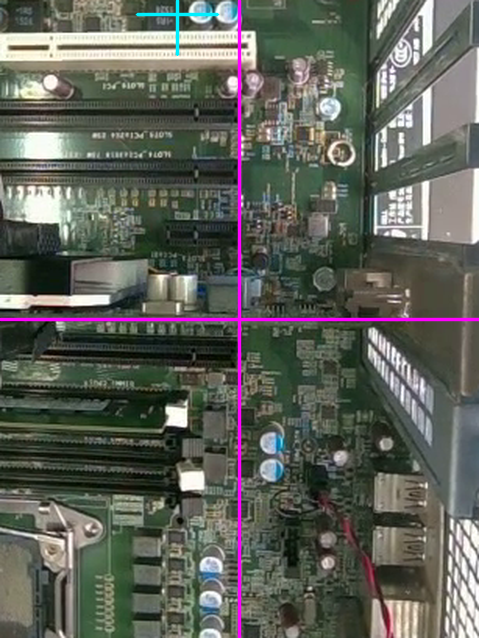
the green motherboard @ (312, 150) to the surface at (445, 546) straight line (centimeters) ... 13
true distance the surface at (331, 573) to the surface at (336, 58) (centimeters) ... 18
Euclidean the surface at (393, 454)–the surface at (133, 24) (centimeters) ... 17
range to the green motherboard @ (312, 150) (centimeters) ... 20
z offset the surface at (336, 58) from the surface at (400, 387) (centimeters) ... 5
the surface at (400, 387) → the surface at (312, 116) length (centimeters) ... 10
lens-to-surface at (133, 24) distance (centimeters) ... 20
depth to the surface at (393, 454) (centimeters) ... 21
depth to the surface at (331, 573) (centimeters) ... 22
